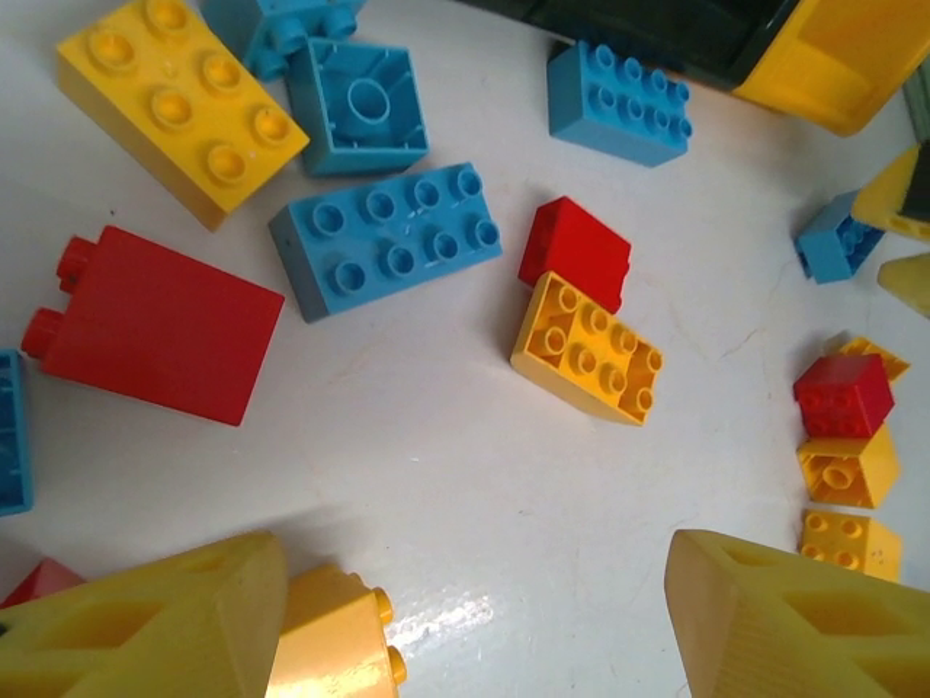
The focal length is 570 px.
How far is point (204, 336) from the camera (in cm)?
12.2
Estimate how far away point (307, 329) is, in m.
0.167
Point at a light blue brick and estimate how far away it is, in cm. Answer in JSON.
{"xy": [353, 90], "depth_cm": 16.0}
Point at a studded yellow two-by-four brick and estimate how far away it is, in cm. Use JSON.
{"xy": [147, 71], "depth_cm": 13.1}
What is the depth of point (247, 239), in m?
0.159
